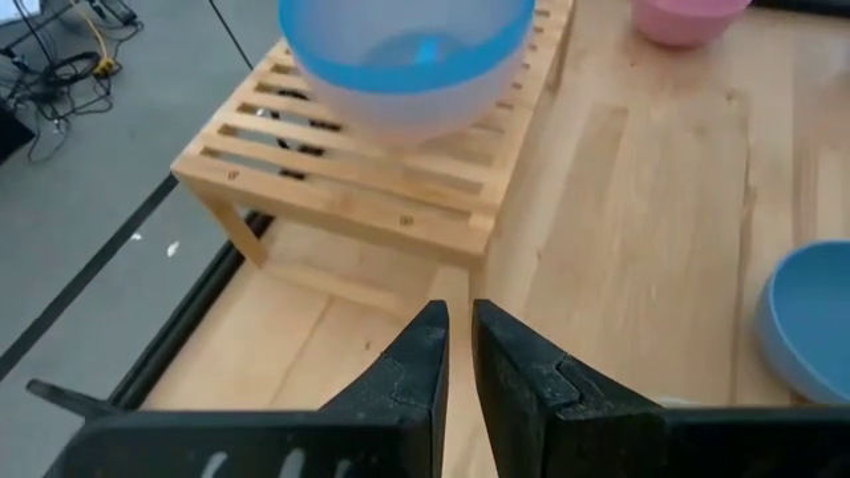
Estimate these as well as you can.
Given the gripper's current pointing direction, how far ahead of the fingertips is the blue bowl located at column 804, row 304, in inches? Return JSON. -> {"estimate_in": 9.7}
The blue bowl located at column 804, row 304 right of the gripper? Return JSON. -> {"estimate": true}
